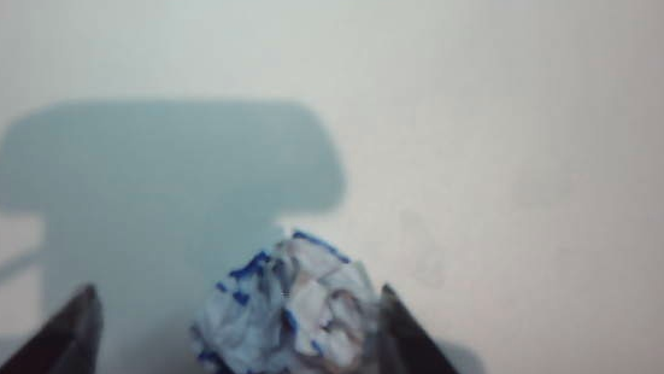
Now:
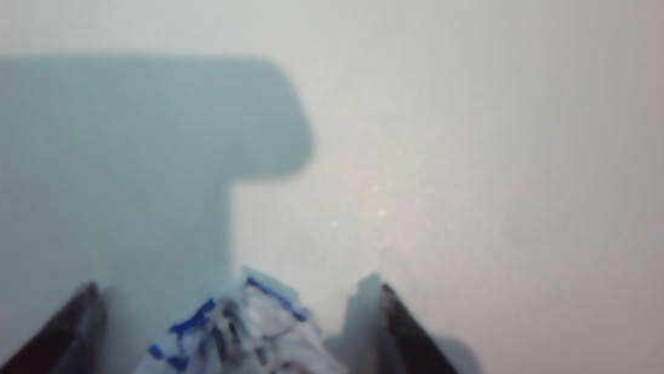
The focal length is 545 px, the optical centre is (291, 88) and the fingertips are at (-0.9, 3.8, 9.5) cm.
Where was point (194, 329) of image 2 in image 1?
[251, 274]
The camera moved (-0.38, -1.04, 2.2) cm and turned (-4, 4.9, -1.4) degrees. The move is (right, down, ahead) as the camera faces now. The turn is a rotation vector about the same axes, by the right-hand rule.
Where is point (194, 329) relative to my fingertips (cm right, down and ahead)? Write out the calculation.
Same point in image 1: (251, 274)
Lens distortion: small
Without the rotation = (251, 274) rotated by (4, -4.9, 1.4) degrees = (201, 233)
Disparity in y = 233 - 329 = -96 px
Pixels from centre = 233 - 88 = 145 px
Depth = (focal length * move down - pixels from centre * move ahead) / disparity = (545 * (-1.04) - 145 * 2.2) / (-96) = (-566.8 - 319) / (-96) = -885.8 / (-96) = 9.2 cm
Right of the camera = (x - centre x) * depth / focal length = (194 - 291) * 9.2 / 545 = -1.6 cm
Down from the camera = (y - centre y) * depth / focal length = (329 - 88) * 9.2 / 545 = 4.1 cm
Offset = (right, down, depth) - fingertips = (-1.6, 4.1, 9.2) - (-0.9, 3.8, 9.5) = (-0.7, 0.3, -0.3) cm
Between the fingers? yes
